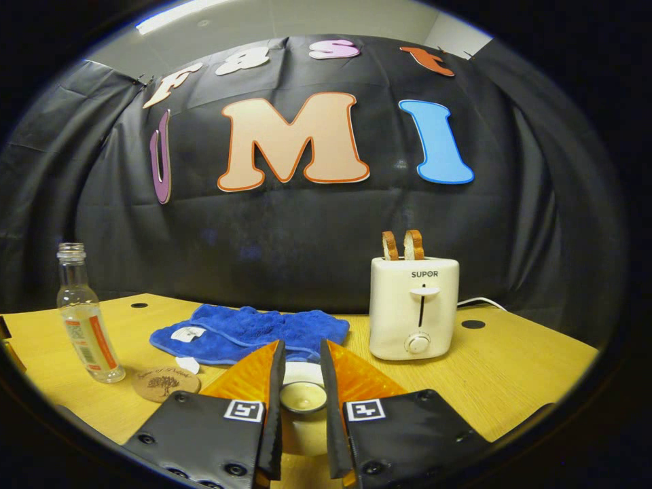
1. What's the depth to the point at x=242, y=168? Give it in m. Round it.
0.48 metres.
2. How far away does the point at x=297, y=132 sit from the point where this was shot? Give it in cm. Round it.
48 centimetres.
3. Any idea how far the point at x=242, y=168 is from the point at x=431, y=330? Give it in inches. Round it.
22 inches.
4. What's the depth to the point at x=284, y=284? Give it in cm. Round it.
54 centimetres.
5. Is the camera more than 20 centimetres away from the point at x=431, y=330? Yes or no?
Yes.
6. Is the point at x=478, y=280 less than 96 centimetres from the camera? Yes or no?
Yes.
